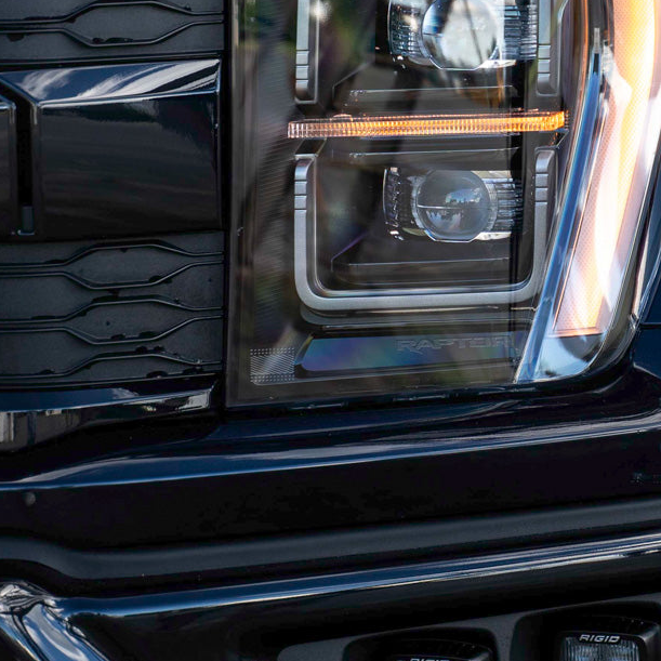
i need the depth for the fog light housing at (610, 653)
1.80 metres
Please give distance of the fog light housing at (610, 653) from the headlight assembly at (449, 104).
0.41 metres
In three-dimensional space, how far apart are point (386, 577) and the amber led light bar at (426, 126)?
0.31 metres
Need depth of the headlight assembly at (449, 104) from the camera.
1.77 metres
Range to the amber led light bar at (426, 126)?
1.76 metres
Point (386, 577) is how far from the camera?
1.76 metres
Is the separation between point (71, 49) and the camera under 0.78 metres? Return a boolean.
False
